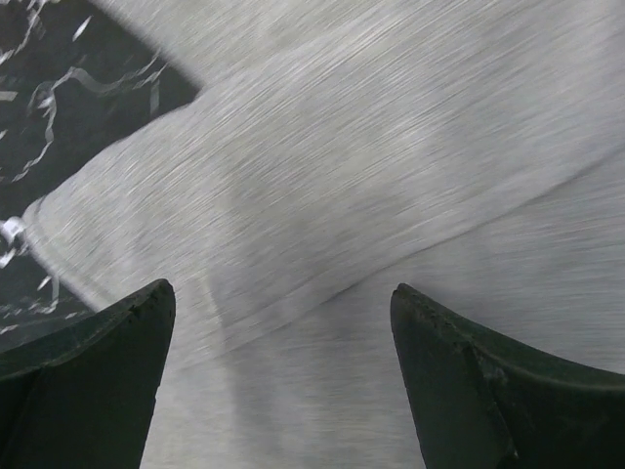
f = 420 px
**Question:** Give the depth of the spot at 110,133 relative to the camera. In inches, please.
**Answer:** 7.7

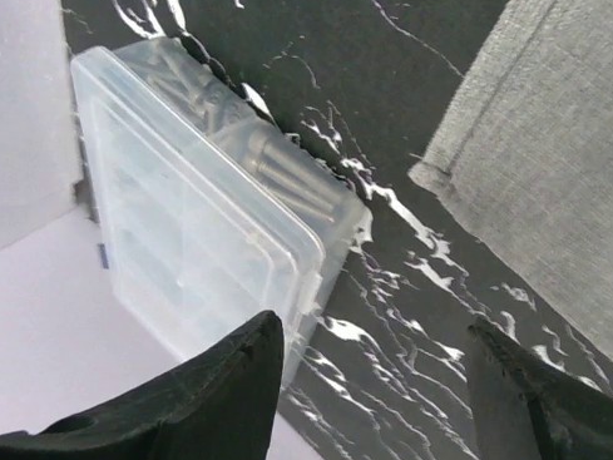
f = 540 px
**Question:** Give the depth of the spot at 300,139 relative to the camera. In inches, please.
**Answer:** 9.1

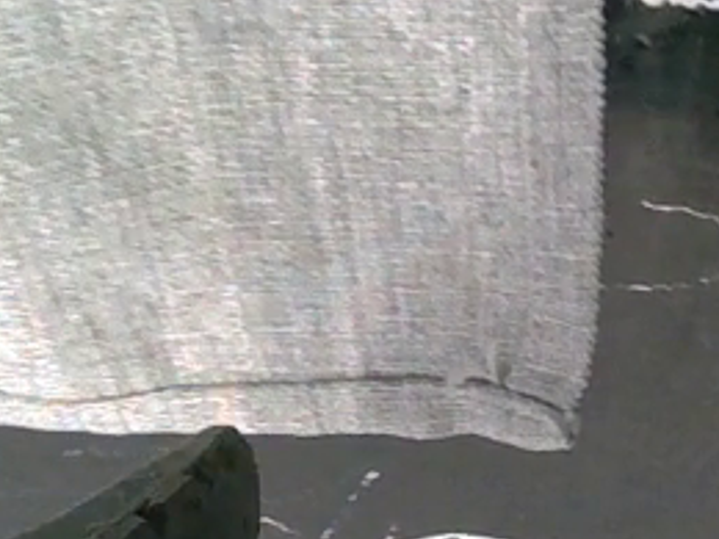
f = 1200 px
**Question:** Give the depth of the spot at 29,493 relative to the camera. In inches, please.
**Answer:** 7.9

